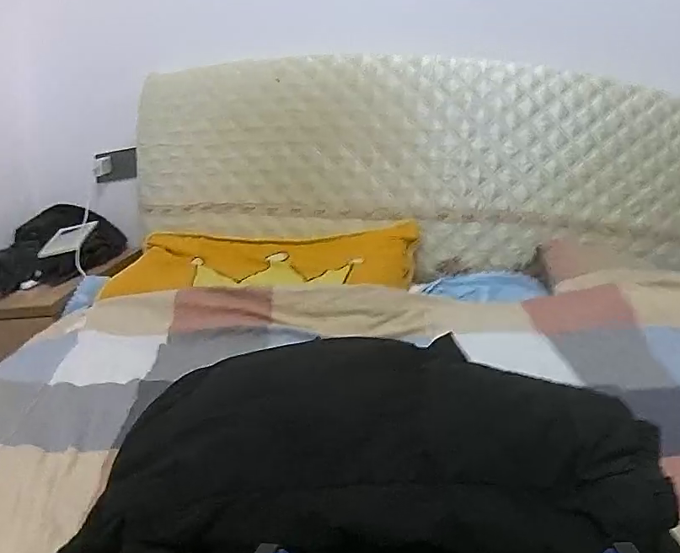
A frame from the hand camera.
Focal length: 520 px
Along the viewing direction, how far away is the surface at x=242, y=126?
It's roughly 117.9cm from the lens.
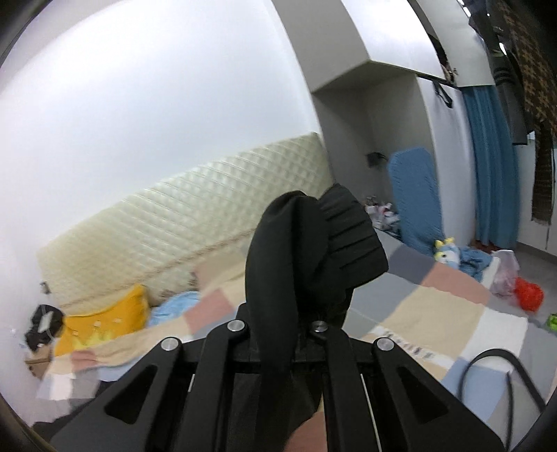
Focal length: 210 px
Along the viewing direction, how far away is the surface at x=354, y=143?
It's roughly 111.6cm from the lens.
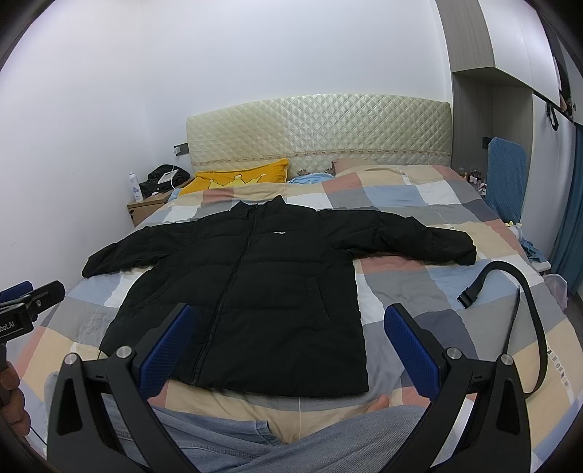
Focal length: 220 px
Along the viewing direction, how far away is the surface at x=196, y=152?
It's roughly 137.7cm from the lens.
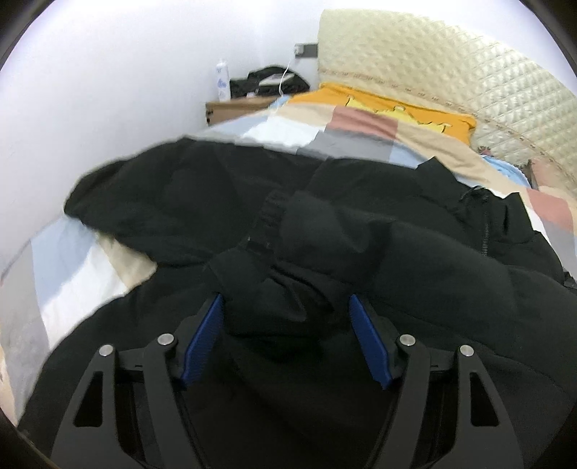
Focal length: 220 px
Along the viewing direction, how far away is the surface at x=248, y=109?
It's roughly 81.2cm from the lens.
